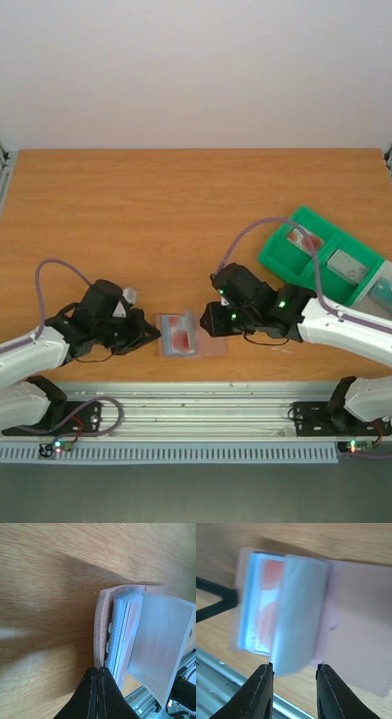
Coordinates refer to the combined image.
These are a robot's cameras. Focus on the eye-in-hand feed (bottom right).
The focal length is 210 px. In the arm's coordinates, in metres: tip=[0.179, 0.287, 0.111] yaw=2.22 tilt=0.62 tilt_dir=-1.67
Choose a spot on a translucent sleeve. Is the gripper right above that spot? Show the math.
Translucent sleeve: at (300, 614)
Going straight down, the gripper lands at: (347, 635)
Offset right in the image ~ -0.031 m
Offset up in the image ~ 0.021 m
Image right, in the arm's axes = (cos(yaw), sin(yaw)) = (cos(2.22), sin(2.22)) = (-0.605, 0.797)
Image up, in the arm's axes = (-sin(yaw), cos(yaw)) = (-0.797, -0.605)
Move = offset right * image right + offset up * image up = -0.031 * (-0.605, 0.797) + 0.021 * (-0.797, -0.605) = (0.002, -0.037) m
Target = tip + move = (0.179, 0.287) + (0.002, -0.037) = (0.181, 0.250) m
Distance to move = sqrt(0.002**2 + (-0.037)**2) = 0.037 m
Lined up (within 0.02 m)? 0.037 >= 0.02, so no
